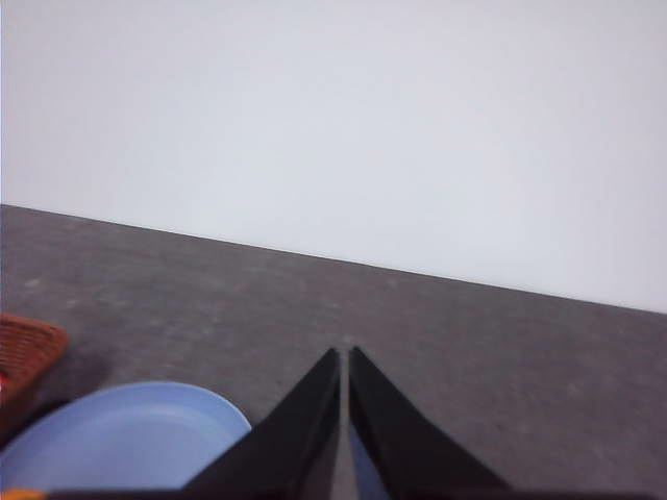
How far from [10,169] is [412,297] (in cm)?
72.6

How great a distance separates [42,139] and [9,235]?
0.170 metres

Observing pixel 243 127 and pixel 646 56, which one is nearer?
pixel 646 56

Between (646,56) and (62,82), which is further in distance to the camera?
(62,82)

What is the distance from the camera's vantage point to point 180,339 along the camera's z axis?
1.814 feet

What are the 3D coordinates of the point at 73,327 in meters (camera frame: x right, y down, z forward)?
(-0.316, 0.093, 0.557)

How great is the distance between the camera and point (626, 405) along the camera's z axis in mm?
514

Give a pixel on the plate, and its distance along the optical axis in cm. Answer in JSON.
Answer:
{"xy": [126, 439], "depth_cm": 41.2}

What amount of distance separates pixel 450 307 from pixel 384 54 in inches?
14.09

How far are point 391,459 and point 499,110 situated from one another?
629mm

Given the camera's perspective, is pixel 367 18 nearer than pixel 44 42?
Yes

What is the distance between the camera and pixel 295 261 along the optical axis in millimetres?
746

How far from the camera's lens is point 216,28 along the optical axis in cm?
65.6

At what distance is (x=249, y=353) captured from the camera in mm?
540

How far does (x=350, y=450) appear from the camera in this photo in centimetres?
43.2

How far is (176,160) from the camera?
0.753 m

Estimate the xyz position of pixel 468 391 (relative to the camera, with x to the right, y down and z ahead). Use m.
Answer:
(0.138, 0.156, 0.514)

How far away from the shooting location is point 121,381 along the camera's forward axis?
0.485 metres
